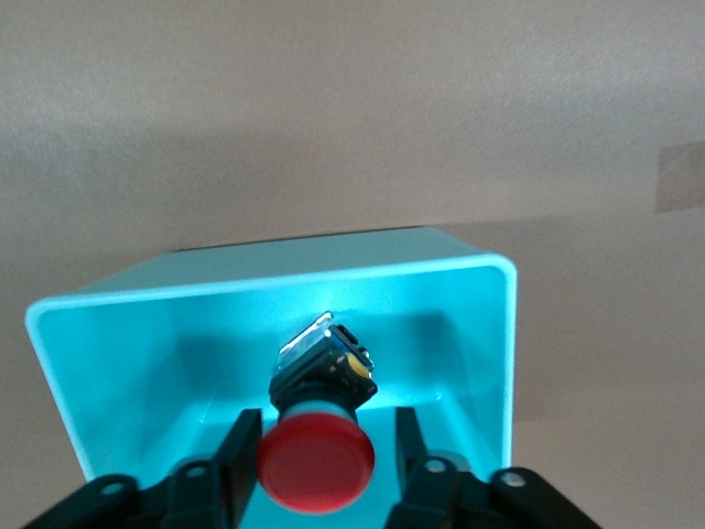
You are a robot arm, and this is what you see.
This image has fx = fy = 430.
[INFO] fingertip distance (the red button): 37 millimeters
